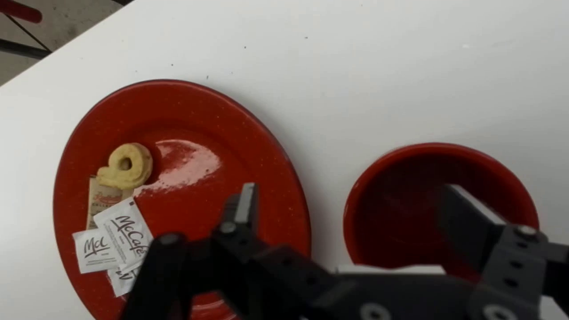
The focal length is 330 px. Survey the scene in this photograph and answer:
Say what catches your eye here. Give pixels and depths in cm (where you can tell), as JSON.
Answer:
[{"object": "plate", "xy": [178, 102], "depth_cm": 27.7}, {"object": "ring biscuit", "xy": [129, 164]}]

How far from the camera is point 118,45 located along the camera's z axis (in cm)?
31.0

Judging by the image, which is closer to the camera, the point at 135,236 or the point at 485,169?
the point at 485,169

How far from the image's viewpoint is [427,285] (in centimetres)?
9.2

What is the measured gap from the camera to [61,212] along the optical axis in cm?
32.7

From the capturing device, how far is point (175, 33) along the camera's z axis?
293 millimetres

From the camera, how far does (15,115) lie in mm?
357

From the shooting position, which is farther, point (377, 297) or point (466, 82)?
point (466, 82)

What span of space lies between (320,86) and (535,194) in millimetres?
175

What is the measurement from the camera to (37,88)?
0.344 meters

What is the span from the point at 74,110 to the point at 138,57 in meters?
0.095

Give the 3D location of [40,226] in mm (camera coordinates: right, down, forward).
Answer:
(-276, 75, 368)

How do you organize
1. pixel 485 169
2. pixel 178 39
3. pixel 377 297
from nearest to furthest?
pixel 377 297 < pixel 485 169 < pixel 178 39

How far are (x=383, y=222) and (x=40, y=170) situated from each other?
0.360 metres

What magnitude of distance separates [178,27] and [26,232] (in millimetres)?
297

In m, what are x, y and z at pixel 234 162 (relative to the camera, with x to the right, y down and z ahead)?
(-0.044, 0.001, 0.287)

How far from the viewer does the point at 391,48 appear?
0.246 meters

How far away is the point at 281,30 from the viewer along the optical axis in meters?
0.267
